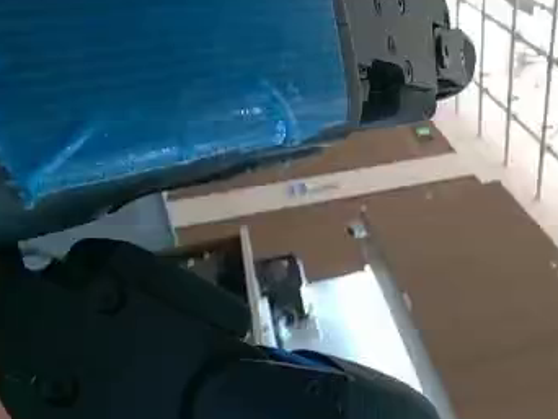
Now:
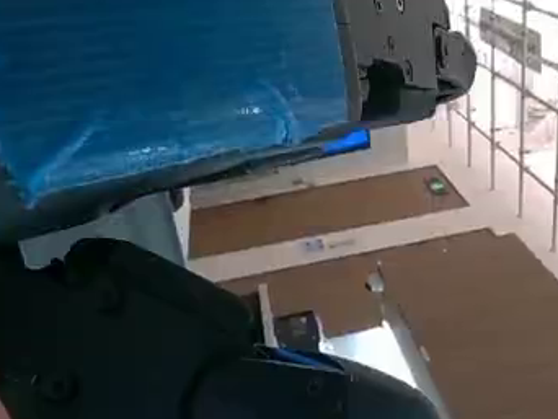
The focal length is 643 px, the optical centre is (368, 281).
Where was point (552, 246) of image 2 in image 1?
[536, 195]
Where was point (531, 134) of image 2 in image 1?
[519, 80]
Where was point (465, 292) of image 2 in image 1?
[449, 239]
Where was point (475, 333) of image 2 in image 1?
[457, 280]
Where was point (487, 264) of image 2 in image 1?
[471, 212]
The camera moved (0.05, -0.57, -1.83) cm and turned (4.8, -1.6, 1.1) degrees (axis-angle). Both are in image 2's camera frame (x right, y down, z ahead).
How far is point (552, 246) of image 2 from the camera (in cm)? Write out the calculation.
Match in image 1: (536, 195)
Lens distortion: small
With the camera's turn undone = (536, 195) rotated by (-4.8, 1.6, -1.1) degrees = (553, 246)
Parallax in x = 553 - 552 = 1 px, too small to triangulate
Depth: about 397.8 cm
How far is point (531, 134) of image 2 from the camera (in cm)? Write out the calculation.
Match in image 1: (519, 80)
Lens distortion: small
With the camera's turn undone = (519, 80) rotated by (-4.8, 1.6, -1.1) degrees = (531, 134)
Parallax in x = 531 - 531 = 0 px, too small to triangulate
Depth: about 437.3 cm
